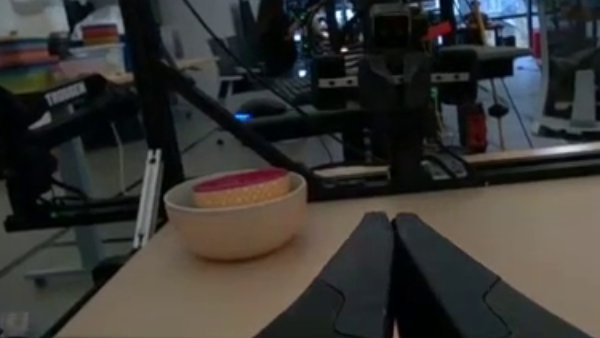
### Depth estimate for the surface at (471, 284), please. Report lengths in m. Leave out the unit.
0.073

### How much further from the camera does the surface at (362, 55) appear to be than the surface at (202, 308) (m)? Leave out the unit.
0.080

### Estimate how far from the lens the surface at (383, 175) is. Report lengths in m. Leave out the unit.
0.819

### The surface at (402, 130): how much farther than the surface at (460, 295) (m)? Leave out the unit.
0.675

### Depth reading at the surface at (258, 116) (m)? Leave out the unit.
1.254

